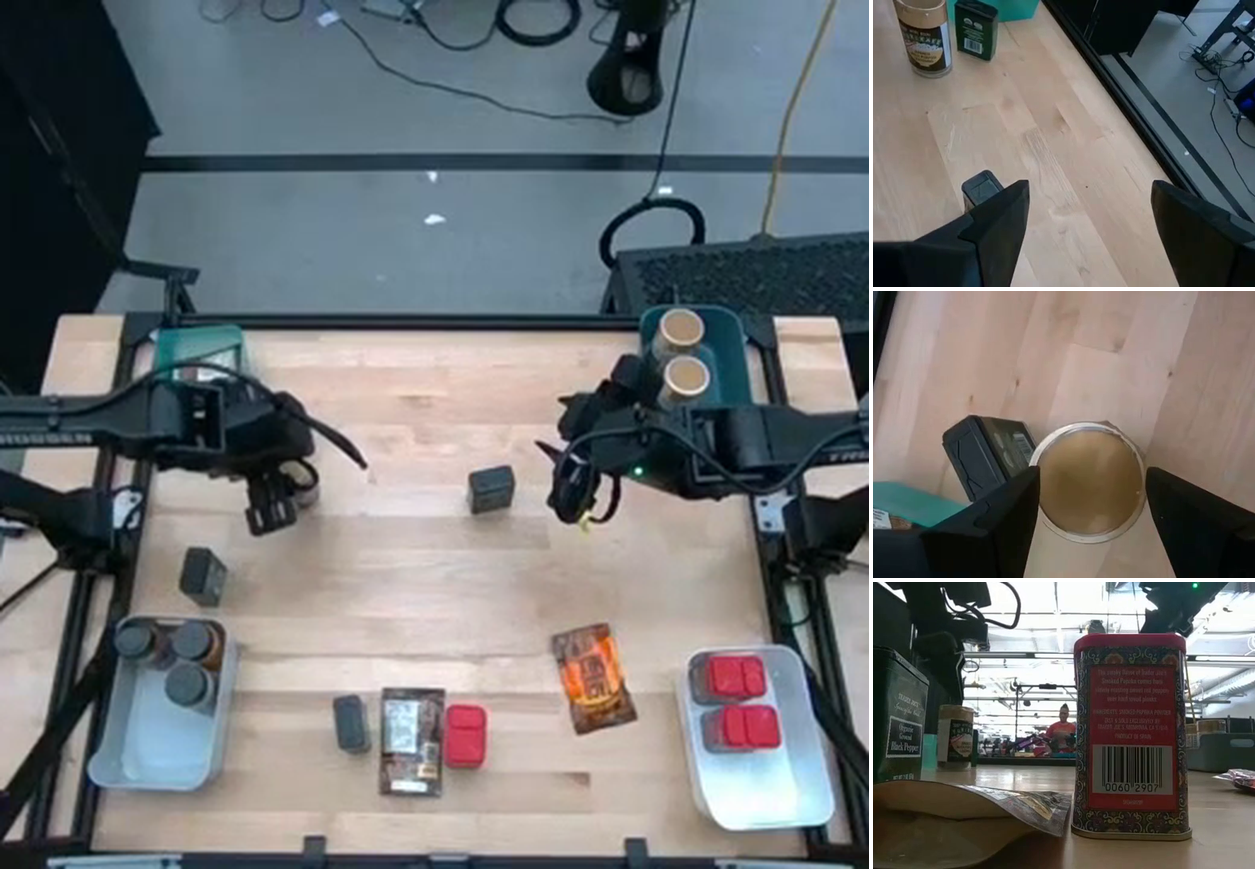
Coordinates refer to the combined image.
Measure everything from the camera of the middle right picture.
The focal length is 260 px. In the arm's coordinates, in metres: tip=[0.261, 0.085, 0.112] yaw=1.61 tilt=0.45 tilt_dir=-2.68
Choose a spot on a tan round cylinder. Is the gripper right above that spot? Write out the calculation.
Tan round cylinder: at (1090, 482)
Going straight down, the gripper lands at: (1096, 479)
Error right in the image ~ -0.003 m
Error up in the image ~ -0.002 m
Image right, in the arm's axes = (cos(yaw), sin(yaw)) = (cos(1.61), sin(1.61)) = (-0.039, 0.999)
Image up, in the arm's axes = (-sin(yaw), cos(yaw)) = (-0.999, -0.039)
Move = error right * image right + error up * image up = -0.003 * (-0.039, 0.999) + (-0.002) * (-0.999, -0.039) = (0.002, -0.003) m
New position = tip + move = (0.261, 0.085) + (0.002, -0.003) = (0.263, 0.082) m
Distance to move = sqrt(0.002**2 + (-0.003)**2) = 0.004 m
Lined up (within 0.02 m)? 0.004 < 0.02, so yes
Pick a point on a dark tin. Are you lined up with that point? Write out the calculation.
Dark tin: at (985, 453)
Going straight down, the gripper lands at: (1096, 479)
Error right in the image ~ -0.074 m
Error up in the image ~ 0.012 m
Image right, in the arm's axes = (cos(yaw), sin(yaw)) = (cos(1.61), sin(1.61)) = (-0.039, 0.999)
Image up, in the arm's axes = (-sin(yaw), cos(yaw)) = (-0.999, -0.039)
Move = error right * image right + error up * image up = -0.074 * (-0.039, 0.999) + 0.012 * (-0.999, -0.039) = (-0.009, -0.074) m
New position = tip + move = (0.261, 0.085) + (-0.009, -0.074) = (0.252, 0.011) m
Distance to move = sqrt((-0.009)**2 + (-0.074)**2) = 0.075 m
Lined up (within 0.02 m)? 0.075 >= 0.02, so no
